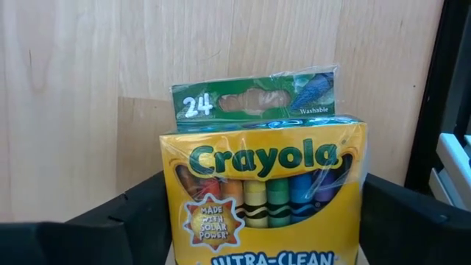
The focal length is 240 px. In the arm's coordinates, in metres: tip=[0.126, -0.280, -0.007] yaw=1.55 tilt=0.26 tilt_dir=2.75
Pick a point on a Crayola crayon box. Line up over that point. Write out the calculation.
Crayola crayon box: pixel (266, 187)
Spot straight below the gripper: (259, 176)
Gap right in the image ≈ -0.003 m
Gap up in the image ≈ 0.005 m (measured in the arm's xy plane; from this camera angle, the point appears below the landing spot)
Image right, in the arm's axes = (cos(yaw), sin(yaw)) = (cos(1.55), sin(1.55)) = (0.021, 1.000)
Image up, in the arm's axes = (-sin(yaw), cos(yaw)) = (-1.000, 0.021)
Move = gap right × image right + gap up × image up = -0.003 × (0.021, 1.000) + 0.005 × (-1.000, 0.021) = (-0.005, -0.003) m
Target = tip + move = (0.126, -0.280) + (-0.005, -0.003) = (0.121, -0.283) m
Length of the move = √((-0.005)² + (-0.003)²) = 0.006 m
Lined up already (within 0.02 m)? 0.006 < 0.02, so yes
